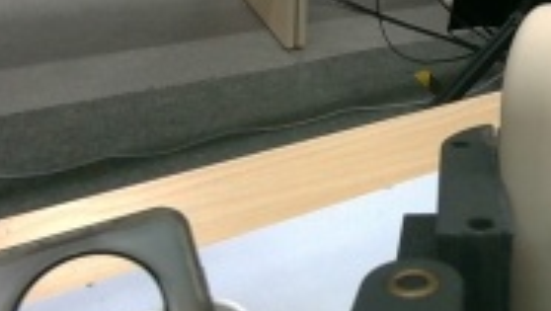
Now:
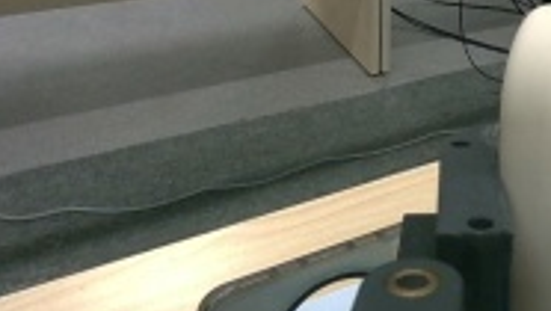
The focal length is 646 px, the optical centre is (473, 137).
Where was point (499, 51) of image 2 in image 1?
[417, 31]
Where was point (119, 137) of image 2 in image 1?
[17, 101]
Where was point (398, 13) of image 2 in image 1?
out of view
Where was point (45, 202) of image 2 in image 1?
out of view
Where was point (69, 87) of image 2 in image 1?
out of view
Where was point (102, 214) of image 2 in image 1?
out of view
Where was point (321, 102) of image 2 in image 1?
[233, 73]
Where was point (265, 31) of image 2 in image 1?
out of view
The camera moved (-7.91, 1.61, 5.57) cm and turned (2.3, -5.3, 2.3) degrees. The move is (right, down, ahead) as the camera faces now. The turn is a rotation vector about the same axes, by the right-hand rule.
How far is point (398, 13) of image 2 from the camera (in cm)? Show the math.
In image 1: out of view, so can't triangulate
Estimated depth ~ 217.2 cm
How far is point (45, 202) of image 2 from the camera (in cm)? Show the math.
In image 1: out of view, so can't triangulate
Estimated depth ~ 133.3 cm
